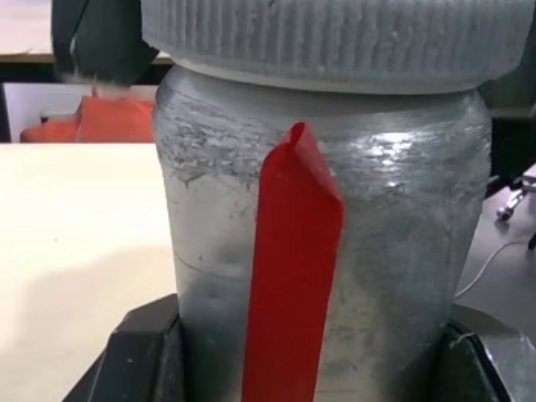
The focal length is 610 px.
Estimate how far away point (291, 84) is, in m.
0.063
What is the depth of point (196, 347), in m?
0.083
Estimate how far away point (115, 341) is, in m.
0.078
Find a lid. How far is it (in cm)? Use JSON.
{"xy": [336, 23], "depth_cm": 5.9}
